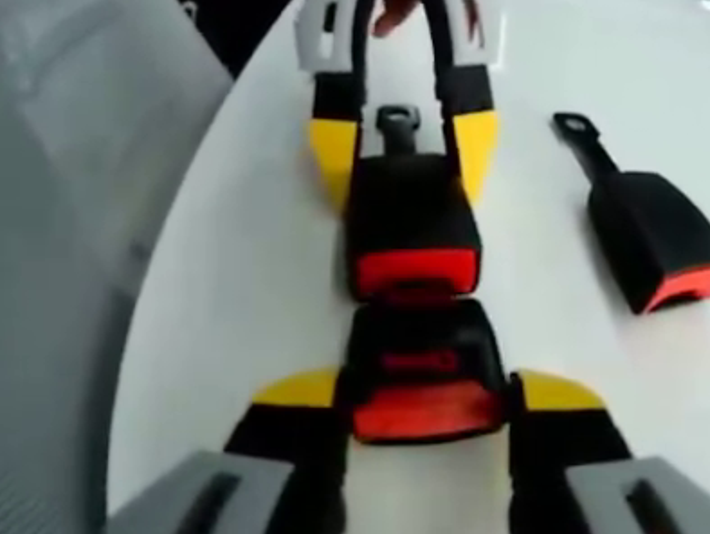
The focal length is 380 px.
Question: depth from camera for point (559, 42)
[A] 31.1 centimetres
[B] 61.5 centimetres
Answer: [A] 31.1 centimetres

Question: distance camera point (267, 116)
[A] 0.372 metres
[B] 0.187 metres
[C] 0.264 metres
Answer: [C] 0.264 metres

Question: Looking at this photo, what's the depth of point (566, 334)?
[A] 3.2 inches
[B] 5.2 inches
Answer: [B] 5.2 inches

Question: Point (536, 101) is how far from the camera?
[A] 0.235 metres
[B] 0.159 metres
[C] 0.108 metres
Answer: [A] 0.235 metres

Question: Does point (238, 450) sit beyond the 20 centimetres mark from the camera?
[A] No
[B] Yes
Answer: [A] No

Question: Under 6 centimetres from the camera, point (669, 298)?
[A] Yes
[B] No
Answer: [B] No

